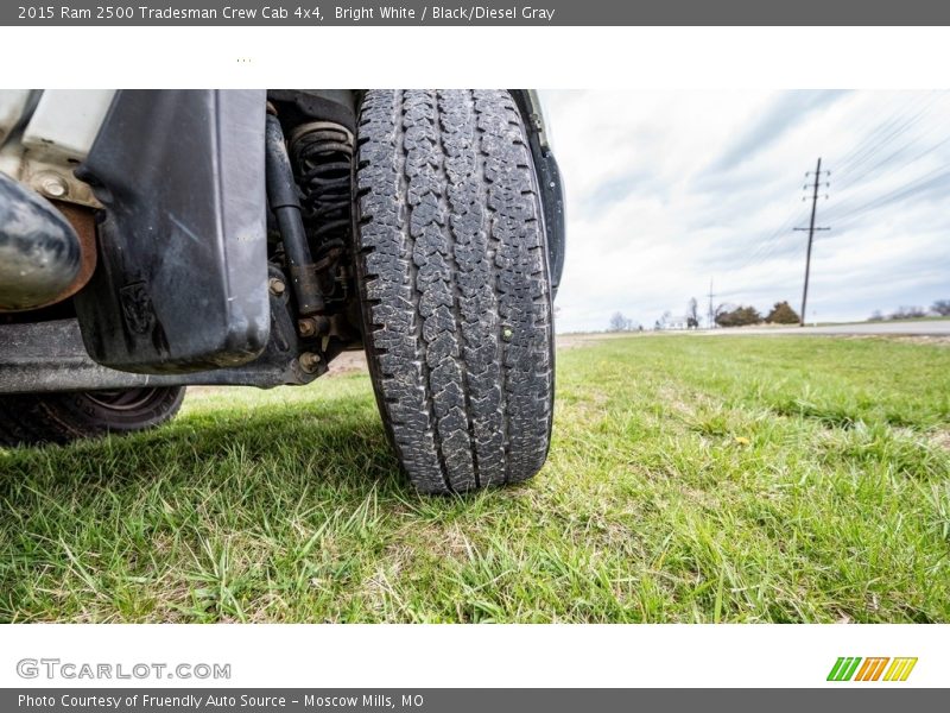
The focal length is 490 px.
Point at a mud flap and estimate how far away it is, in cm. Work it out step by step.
Pixel: (179, 233)
Endpoints: (170, 371), (189, 90)
Size in the image = √((189 − 170)² + (371 − 90)²) = 282 px
Real size ≈ 35.7 cm
Distance = focal length × real size ÷ size in the image = 490 × 35.7 ÷ 282 = 62.0 cm
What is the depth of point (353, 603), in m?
0.686
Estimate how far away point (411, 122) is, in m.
0.825
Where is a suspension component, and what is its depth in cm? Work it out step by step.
Pixel: (291, 221)
Endpoints: (267, 114), (310, 314)
Size in the image = √((310 − 267)² + (314 − 114)²) = 205 px
Real size ≈ 35.5 cm
Distance = focal length × real size ÷ size in the image = 490 × 35.5 ÷ 205 = 84.9 cm
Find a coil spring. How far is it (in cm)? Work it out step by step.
Pixel: (324, 181)
Endpoints: (318, 121), (329, 248)
Size in the image = √((329 − 318)² + (248 − 121)²) = 127 px
Real size ≈ 26.1 cm
Distance = focal length × real size ÷ size in the image = 490 × 26.1 ÷ 127 = 100.7 cm
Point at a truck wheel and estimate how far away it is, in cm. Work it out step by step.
Pixel: (454, 286)
Endpoints: (432, 94), (475, 486)
Size in the image = √((475 − 432)² + (486 − 94)²) = 394 px
Real size ≈ 65.1 cm
Distance = focal length × real size ÷ size in the image = 490 × 65.1 ÷ 394 = 81.0 cm
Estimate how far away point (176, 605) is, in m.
0.689
